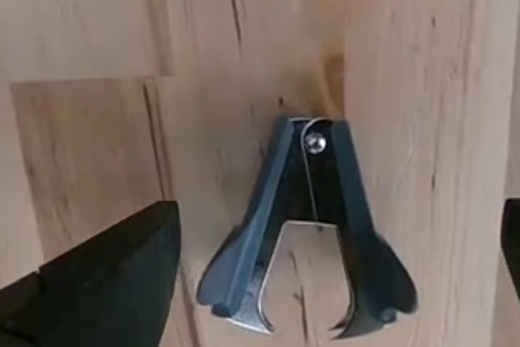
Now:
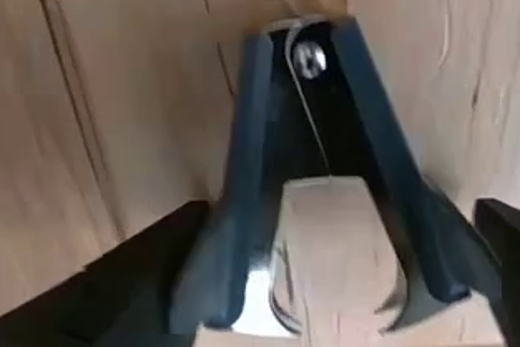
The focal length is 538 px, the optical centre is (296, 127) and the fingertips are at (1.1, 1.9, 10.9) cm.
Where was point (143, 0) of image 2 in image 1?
[213, 115]
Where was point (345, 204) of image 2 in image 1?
[328, 253]
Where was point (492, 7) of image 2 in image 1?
[440, 120]
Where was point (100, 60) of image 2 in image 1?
[181, 152]
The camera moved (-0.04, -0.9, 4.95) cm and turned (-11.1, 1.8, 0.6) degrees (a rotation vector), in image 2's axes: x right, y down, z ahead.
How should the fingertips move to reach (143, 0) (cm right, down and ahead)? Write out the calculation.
Match in image 1: (213, 115)
Lens distortion: small
Corrected for the turn = (213, 115) rotated by (11.1, -1.8, -0.6) degrees = (193, 10)
Shift in x = 193 - 143 = 50 px
Pixels from centre = 193 - 296 = -103 px
Depth = (focal length × move right - pixels from centre × move ahead) / shift = (538 × (-0.04) - (-103) × 4.95) / 50 = (-21.52 - (-509.85)) / 50 = 488.33 / 50 = 9.8 cm
Right of the camera = (x - centre x) × depth / focal length = (143 - 296) × 9.8 / 538 = -2.8 cm
Down from the camera = (y - centre y) × depth / focal length = (0 - 127) × 9.8 / 538 = -2.3 cm
Offset = (right, down, depth) - fingertips = (-2.8, -2.3, 9.8) - (1.1, 1.9, 10.9) = (-3.9, -4.2, -1.1) cm
Would the fingertips close on that exact spot? no
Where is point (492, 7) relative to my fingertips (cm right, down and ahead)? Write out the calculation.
Match in image 1: (440, 120)
Lens distortion: small
Corrected for the turn = (440, 120) rotated by (11.1, -1.8, -0.6) degrees = (424, 13)
Shift in x = 424 - 492 = -68 px
Pixels from centre = 424 - 296 = 128 px
Depth = (focal length × move right - pixels from centre × move ahead) / shift = (538 × (-0.04) - 128 × 4.95) / (-68) = (-21.52 - 633.6) / (-68) = -655.12 / (-68) = 9.6 cm
Right of the camera = (x - centre x) × depth / focal length = (492 - 296) × 9.6 / 538 = 3.5 cm
Down from the camera = (y - centre y) × depth / focal length = (7 - 127) × 9.6 / 538 = -2.1 cm
Offset = (right, down, depth) - fingertips = (3.5, -2.1, 9.6) - (1.1, 1.9, 10.9) = (2.4, -4.0, -1.3) cm
Would the fingertips close on that exact spot? no
